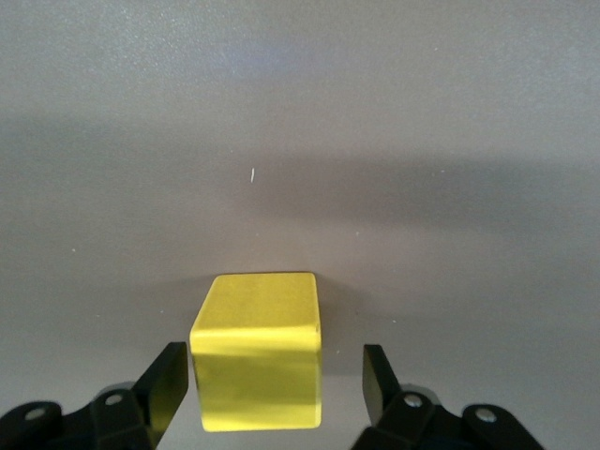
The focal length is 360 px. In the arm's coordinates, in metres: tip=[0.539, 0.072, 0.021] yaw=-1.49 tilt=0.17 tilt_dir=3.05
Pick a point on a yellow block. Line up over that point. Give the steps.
Yellow block: pixel (255, 337)
Going straight down, the gripper lands at: (278, 358)
Offset right in the image ≈ -0.006 m
Offset up in the image ≈ 0.025 m
Image right, in the arm's axes = (cos(yaw), sin(yaw)) = (cos(-1.49), sin(-1.49)) = (0.081, -0.997)
Image up, in the arm's axes = (-sin(yaw), cos(yaw)) = (0.997, 0.081)
Move = offset right × image right + offset up × image up = -0.006 × (0.081, -0.997) + 0.025 × (0.997, 0.081) = (0.024, 0.008) m
New position = tip + move = (0.539, 0.072) + (0.024, 0.008) = (0.563, 0.080) m
Length of the move = √(0.024² + 0.008²) = 0.025 m
Already lined up (within 0.02 m)? 0.025 ≥ 0.02, so no
